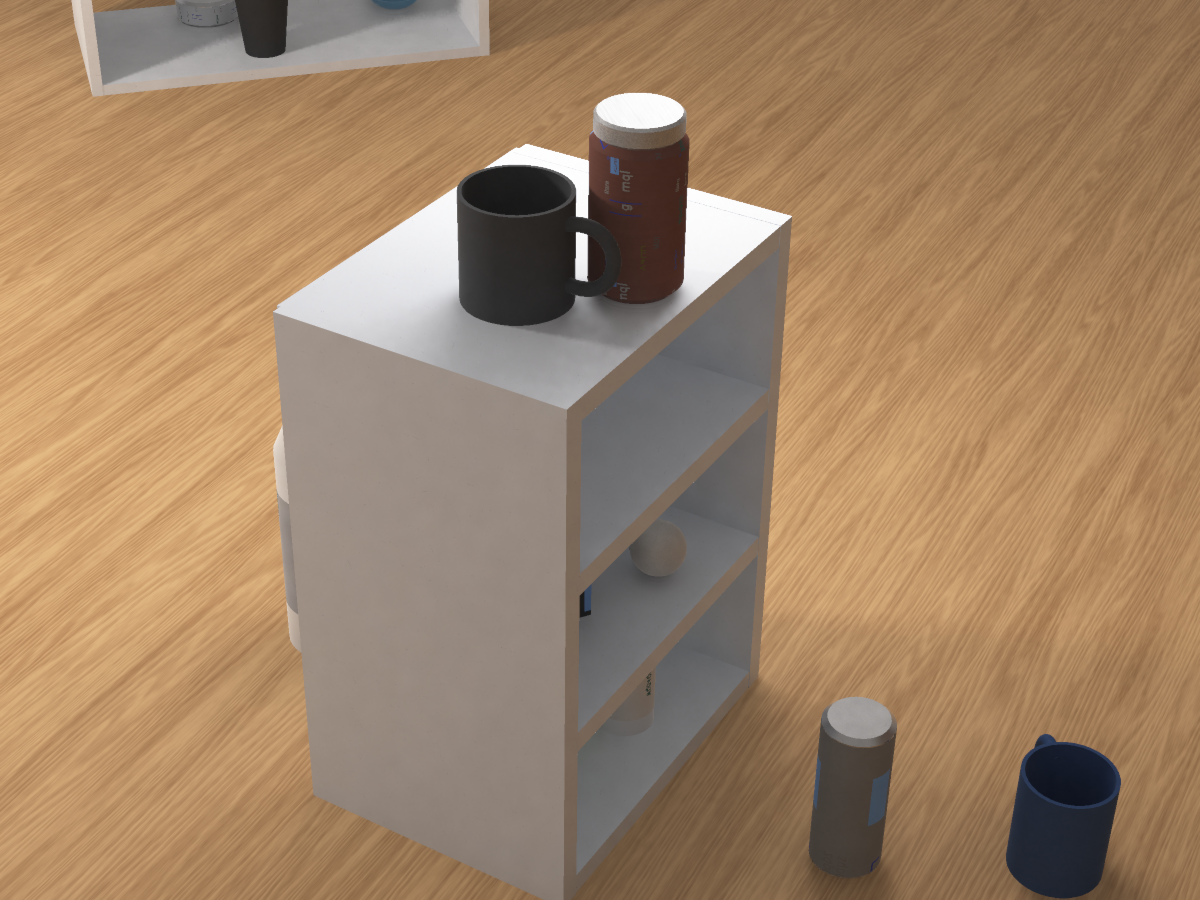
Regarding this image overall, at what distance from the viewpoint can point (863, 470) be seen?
1.938 metres

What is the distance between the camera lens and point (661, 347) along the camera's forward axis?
4.344ft

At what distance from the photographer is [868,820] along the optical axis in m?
1.456

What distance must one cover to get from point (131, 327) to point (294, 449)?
82.6 cm

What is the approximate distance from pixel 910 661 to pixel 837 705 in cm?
26.9

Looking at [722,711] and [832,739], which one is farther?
[722,711]

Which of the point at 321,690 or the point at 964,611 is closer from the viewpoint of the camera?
the point at 321,690

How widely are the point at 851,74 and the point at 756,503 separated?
1300 millimetres

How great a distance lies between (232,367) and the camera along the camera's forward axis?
207.8 centimetres

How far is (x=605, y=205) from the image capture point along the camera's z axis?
130.4cm

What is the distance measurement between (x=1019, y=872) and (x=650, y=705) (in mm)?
304

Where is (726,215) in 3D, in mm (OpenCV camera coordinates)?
(90, -166, 1450)

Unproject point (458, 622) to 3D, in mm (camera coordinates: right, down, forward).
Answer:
(-95, 116, 1374)

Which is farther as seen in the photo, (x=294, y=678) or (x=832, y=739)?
(x=294, y=678)

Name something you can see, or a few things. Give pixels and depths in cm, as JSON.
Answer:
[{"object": "can", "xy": [852, 786], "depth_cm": 143.6}, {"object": "ball", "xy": [659, 549], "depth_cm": 151.3}]

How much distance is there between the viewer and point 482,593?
1.348 m

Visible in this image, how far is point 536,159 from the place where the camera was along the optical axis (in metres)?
1.523

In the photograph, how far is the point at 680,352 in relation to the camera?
153.9 cm
